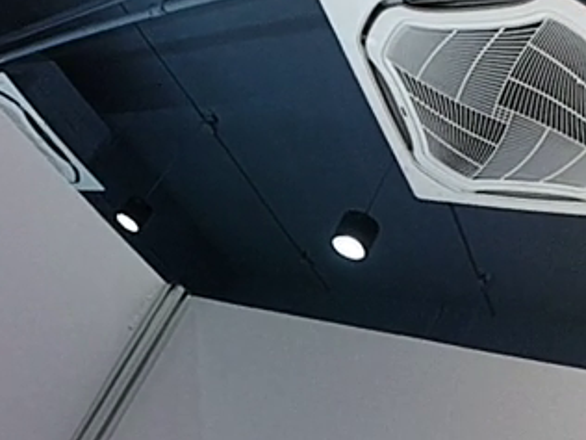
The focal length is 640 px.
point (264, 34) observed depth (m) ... 3.146
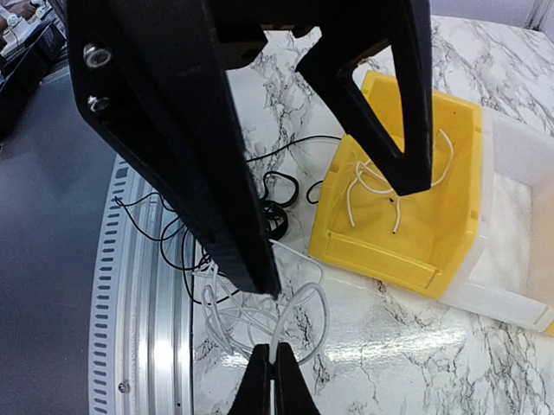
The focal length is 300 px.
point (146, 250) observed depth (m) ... 0.301
